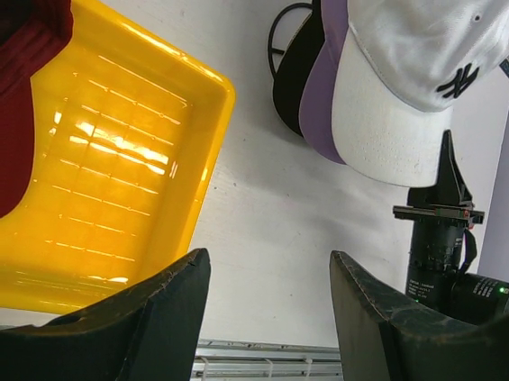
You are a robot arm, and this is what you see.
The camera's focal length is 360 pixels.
> Splitting the picture with one vertical line so the dark red cap at x=34, y=25 and the white brim land on different sides, which side gets the dark red cap at x=34, y=25: right or left?
left
> Would moving the gripper left in the camera's view bring it closer to the white brim?
no
> Which half of the photo, left or right, would you crop off to get rid of the yellow tray at x=132, y=115?
left
> Suppose the gripper grabbed at its current spot and missed the dark red cap at x=34, y=25; from the camera's view, was the miss to the right or left of the dark red cap at x=34, y=25?
right
